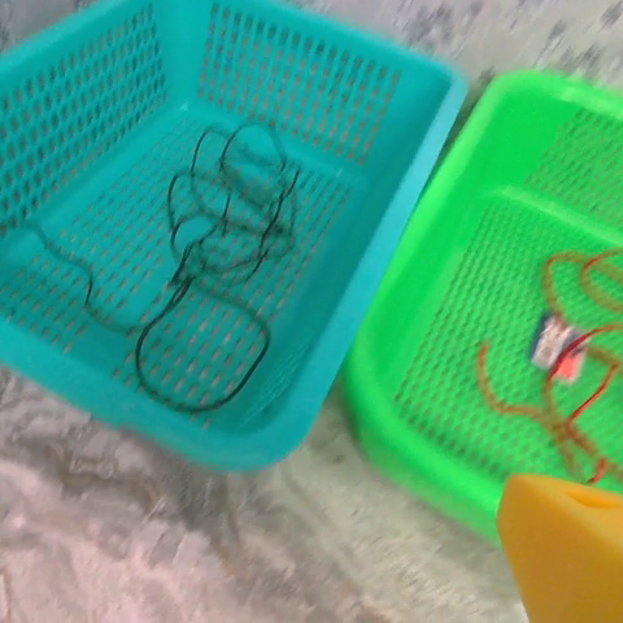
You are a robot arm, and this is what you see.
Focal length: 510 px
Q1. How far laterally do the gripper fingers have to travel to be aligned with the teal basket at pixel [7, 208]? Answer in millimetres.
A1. left 158

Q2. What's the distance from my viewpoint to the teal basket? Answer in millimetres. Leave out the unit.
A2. 338

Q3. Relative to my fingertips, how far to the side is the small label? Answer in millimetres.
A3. right 223

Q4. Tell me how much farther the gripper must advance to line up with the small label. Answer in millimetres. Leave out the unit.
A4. 252

